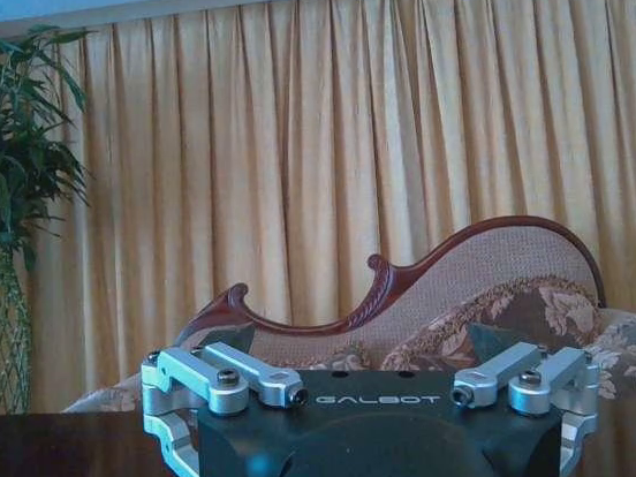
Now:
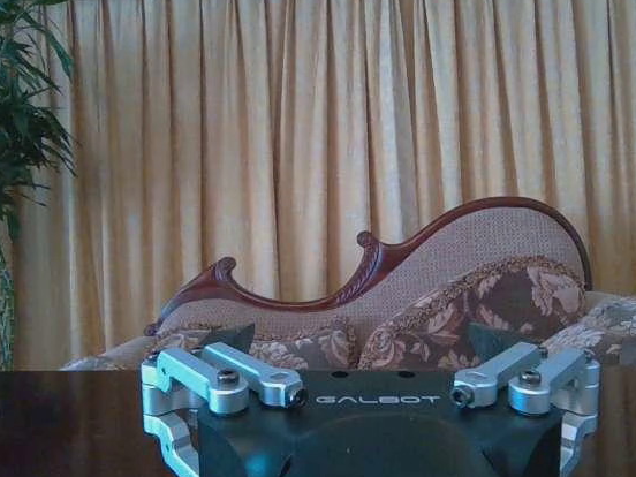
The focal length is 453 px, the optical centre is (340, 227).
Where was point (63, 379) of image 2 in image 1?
[87, 422]
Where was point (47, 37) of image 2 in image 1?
[61, 73]
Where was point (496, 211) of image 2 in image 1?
[505, 230]
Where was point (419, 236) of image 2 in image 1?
[430, 258]
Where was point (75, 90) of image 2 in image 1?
[88, 123]
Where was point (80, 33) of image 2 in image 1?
[92, 68]
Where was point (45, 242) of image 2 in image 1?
[59, 272]
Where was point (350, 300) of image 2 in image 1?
[363, 323]
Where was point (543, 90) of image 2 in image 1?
[547, 107]
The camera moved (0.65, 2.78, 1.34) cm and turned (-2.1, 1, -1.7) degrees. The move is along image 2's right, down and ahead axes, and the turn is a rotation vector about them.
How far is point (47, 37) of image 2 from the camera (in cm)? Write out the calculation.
Match in image 1: (61, 73)
Lens distortion: small
With the camera's turn undone = (61, 73) rotated by (2.1, -1, 1.7) degrees = (51, 44)
Disparity in y = 44 - 37 = 7 px, too small to triangulate
Depth by eye ≈ 197.6 cm
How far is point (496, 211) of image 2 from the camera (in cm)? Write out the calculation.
Match in image 1: (505, 230)
Lens distortion: small
With the camera's turn undone = (505, 230) rotated by (2.1, -1, 1.7) degrees = (496, 218)
Disparity in y = 218 - 211 = 7 px, too small to triangulate
Depth by eye ≈ 167.5 cm
